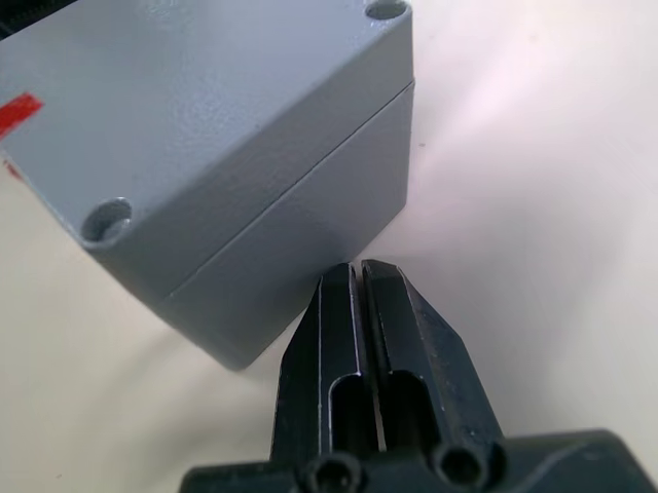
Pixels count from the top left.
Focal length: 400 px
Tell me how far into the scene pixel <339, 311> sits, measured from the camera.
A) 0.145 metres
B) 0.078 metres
B
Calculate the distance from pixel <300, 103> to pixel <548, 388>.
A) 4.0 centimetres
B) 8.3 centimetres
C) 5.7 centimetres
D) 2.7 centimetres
B
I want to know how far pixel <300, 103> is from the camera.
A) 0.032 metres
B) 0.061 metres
B
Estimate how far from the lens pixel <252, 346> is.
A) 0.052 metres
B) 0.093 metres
B
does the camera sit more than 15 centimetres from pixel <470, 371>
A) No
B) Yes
A
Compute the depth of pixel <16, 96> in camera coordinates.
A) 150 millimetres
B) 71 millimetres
B
